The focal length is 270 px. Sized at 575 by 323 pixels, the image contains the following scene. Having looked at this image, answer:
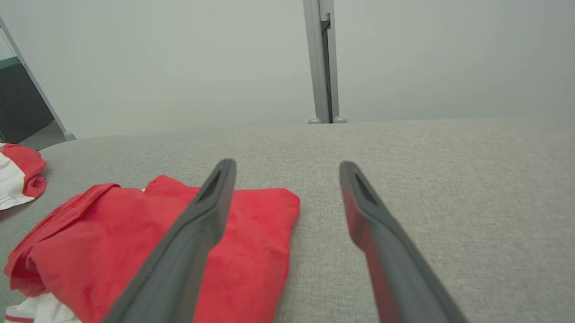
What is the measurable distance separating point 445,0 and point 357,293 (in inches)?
23.52

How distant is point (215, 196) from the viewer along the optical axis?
3.33 inches

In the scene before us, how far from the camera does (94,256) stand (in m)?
0.188

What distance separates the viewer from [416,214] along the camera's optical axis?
22.9 cm

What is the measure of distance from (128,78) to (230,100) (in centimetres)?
33.5

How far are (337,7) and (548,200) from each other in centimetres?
52.3

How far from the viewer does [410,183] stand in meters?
0.263

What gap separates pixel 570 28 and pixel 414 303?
2.440ft

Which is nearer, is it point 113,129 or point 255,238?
point 255,238

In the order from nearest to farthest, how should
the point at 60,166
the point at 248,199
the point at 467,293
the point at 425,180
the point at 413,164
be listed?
the point at 467,293 < the point at 248,199 < the point at 425,180 < the point at 413,164 < the point at 60,166

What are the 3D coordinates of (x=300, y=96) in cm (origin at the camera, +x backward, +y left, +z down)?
(-70.0, -3.5, -17.5)

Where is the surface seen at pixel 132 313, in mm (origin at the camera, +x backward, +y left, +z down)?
(-53, 31, 31)

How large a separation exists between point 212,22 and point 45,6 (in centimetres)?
53.1

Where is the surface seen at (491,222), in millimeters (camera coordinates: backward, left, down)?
(-211, -166, 50)

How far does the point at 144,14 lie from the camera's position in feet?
2.204

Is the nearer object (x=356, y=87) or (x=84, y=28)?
(x=356, y=87)

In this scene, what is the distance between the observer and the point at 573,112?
1.839 feet

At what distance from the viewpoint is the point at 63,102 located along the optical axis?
36.27 inches

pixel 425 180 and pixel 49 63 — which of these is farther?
pixel 49 63

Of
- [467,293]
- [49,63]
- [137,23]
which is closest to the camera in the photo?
[467,293]

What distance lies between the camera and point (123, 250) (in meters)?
0.199

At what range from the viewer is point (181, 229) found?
0.239 feet

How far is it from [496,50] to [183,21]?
73.4cm
